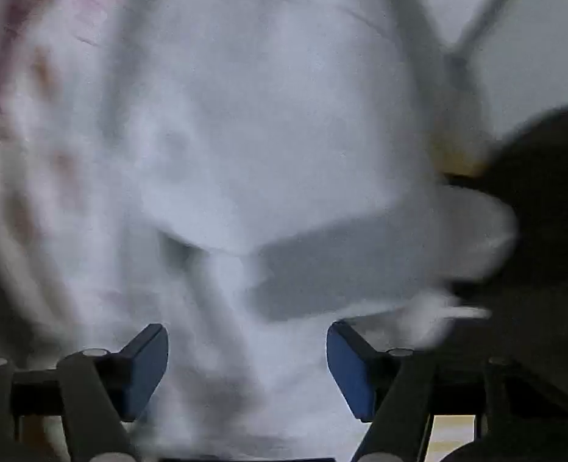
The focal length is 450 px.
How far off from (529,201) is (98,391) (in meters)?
0.155

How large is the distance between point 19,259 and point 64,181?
0.228 meters

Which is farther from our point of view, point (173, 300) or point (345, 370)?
point (173, 300)

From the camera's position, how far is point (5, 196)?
1.946 feet

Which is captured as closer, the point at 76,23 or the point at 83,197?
the point at 76,23

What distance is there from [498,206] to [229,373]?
224 mm

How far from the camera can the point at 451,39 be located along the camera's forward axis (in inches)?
6.24

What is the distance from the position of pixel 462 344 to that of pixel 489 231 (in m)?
0.053

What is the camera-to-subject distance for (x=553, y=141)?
14.3 centimetres

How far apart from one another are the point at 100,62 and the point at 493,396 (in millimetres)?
370

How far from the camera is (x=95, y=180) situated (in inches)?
15.53

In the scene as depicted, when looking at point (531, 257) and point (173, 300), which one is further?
point (173, 300)

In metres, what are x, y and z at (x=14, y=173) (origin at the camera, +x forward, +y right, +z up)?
(0.591, -0.403, 0.087)

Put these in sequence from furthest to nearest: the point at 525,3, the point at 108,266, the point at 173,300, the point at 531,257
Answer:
1. the point at 108,266
2. the point at 173,300
3. the point at 531,257
4. the point at 525,3

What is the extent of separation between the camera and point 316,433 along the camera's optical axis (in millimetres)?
264

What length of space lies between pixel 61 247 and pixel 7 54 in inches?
10.97

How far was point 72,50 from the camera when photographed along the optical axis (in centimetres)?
36.9

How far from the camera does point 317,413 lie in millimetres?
258

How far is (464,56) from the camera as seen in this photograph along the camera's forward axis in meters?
0.157

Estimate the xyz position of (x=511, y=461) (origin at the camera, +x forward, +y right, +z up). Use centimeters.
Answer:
(5.5, 3.4, -3.4)

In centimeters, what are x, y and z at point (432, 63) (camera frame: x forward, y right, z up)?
(16.7, 6.0, 6.7)

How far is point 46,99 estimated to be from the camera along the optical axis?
0.440 meters

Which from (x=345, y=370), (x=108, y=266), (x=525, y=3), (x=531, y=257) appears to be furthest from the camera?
(x=108, y=266)
